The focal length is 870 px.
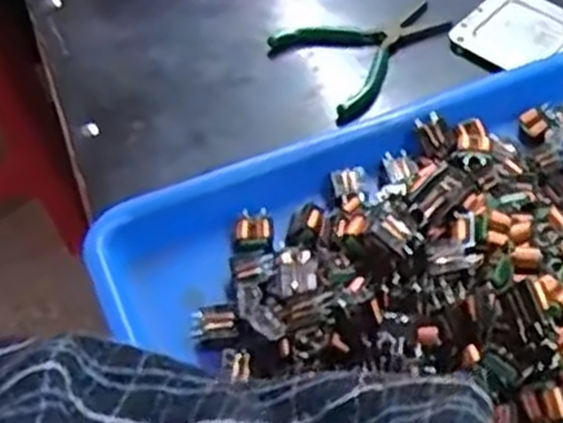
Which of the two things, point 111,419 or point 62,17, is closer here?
point 111,419

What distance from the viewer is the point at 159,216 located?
0.47 m

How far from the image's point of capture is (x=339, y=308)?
0.41 meters

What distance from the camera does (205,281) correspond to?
1.638 feet

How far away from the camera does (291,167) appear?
1.601 feet

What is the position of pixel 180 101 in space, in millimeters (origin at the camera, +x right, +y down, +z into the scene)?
(-65, -72, 575)

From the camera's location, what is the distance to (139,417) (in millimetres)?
250

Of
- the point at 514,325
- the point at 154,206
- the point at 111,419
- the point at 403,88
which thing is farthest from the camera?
the point at 403,88

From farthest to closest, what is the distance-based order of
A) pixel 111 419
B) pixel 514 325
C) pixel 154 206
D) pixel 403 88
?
pixel 403 88 → pixel 154 206 → pixel 514 325 → pixel 111 419

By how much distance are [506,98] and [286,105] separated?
141mm

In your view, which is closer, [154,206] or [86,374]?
[86,374]

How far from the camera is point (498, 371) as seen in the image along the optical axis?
0.36 meters

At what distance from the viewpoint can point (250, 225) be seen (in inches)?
18.75

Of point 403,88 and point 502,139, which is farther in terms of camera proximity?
point 403,88

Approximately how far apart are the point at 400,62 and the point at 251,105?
10.5 cm

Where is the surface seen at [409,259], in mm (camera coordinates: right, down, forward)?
(61, 23, 414)

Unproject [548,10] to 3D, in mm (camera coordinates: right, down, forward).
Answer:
(191, -144, 599)

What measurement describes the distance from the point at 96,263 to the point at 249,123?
0.14m

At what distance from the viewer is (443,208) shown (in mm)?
420

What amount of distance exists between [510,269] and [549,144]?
0.15 meters

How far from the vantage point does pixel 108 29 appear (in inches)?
23.66

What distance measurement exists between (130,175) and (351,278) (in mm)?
171

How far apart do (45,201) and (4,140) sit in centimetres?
14.1
